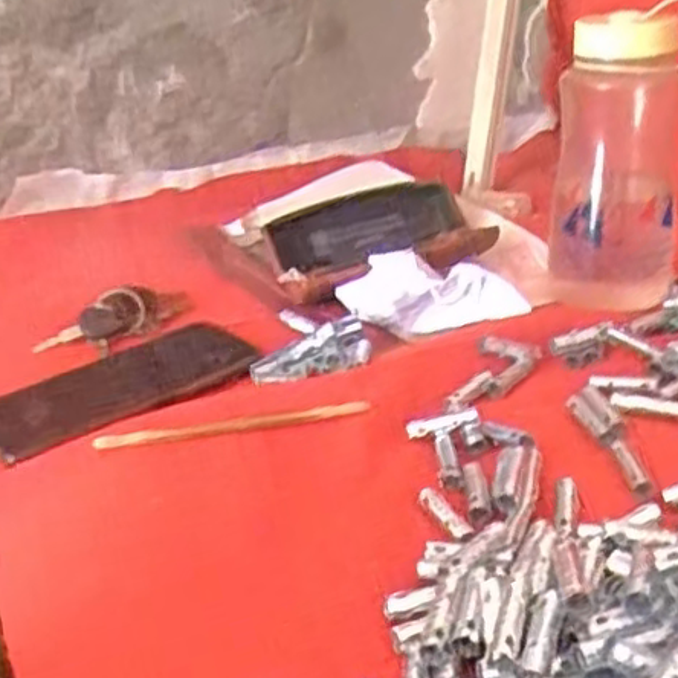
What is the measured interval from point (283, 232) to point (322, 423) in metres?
0.269

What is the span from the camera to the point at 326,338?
0.554m

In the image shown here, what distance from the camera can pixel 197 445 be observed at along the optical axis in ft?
1.555

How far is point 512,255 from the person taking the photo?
0.710 meters

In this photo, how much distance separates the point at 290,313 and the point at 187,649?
0.247 meters

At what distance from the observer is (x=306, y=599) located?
480mm

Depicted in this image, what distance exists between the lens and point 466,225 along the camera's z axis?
29.42 inches

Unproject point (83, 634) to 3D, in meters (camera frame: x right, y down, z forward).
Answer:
(-0.134, 0.155, 0.468)

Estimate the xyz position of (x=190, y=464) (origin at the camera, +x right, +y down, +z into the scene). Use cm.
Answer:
(-7.9, 6.7, 47.4)

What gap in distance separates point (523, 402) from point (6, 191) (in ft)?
1.458

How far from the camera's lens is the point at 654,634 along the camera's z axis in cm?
31.3

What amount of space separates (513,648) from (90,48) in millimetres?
602

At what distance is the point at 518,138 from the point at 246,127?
11.60 inches

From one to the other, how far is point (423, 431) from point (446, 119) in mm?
521

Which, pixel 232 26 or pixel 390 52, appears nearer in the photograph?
pixel 232 26

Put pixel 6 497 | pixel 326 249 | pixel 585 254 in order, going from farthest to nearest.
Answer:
pixel 326 249, pixel 585 254, pixel 6 497

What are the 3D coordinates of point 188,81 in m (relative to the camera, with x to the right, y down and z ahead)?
(-0.125, -0.214, 0.751)

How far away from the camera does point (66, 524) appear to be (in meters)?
0.467

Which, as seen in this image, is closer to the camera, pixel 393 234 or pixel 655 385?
pixel 655 385

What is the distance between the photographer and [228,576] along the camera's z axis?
1.567 feet

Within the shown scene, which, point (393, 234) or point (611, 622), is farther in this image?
point (393, 234)

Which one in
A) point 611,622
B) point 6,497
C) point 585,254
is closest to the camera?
point 611,622

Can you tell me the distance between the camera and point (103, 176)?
2.446 feet
